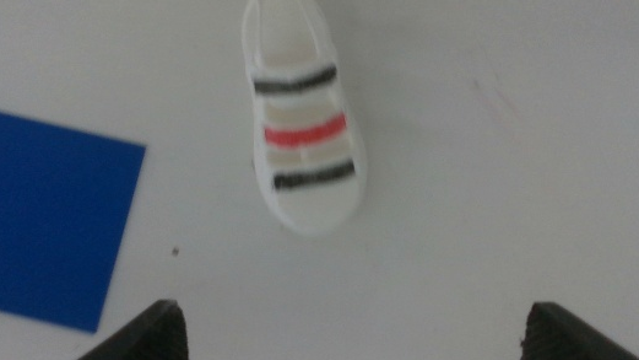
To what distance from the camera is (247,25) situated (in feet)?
1.03

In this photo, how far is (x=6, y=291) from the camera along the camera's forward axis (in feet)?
0.98

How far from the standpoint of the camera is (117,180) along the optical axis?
0.30 m

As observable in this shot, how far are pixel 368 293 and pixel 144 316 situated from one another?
0.699 ft

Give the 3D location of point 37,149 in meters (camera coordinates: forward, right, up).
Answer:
(0.303, -0.152, 0.016)

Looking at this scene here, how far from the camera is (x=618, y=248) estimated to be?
1.014 ft

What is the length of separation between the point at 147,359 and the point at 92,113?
0.813ft

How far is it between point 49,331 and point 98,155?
9.7 cm

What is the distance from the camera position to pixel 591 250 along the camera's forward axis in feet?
1.01

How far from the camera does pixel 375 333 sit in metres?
0.30

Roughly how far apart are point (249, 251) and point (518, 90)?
0.580 feet

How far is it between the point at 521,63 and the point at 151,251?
0.765ft

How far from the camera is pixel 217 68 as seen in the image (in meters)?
0.31

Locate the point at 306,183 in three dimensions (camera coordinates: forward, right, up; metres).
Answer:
(0.290, -0.007, -0.002)

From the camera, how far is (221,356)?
0.30 metres

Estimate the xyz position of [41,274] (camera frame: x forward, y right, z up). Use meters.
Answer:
(0.299, -0.149, -0.050)

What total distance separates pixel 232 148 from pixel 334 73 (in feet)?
0.23

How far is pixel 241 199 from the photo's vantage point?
30.7cm
